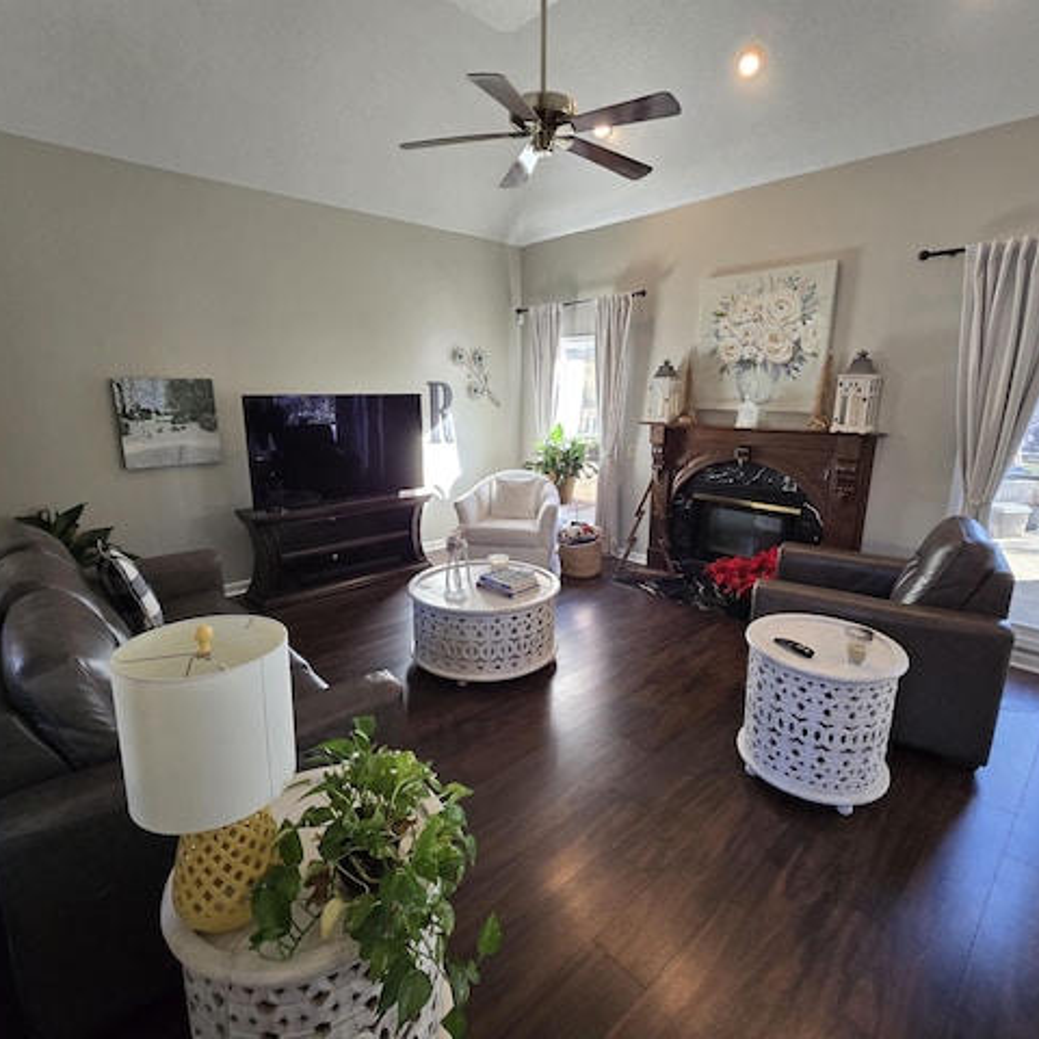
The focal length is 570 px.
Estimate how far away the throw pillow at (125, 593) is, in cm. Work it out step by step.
Edge pixels: (101, 545), (154, 628)
True size: about 40.4 cm
Apparent size = sqrt((154 - 101)^2 + (628 - 545)^2) = 98 px
Distance = focal length * true size / apparent size = 570 * 40.4 / 98 = 235.0 cm
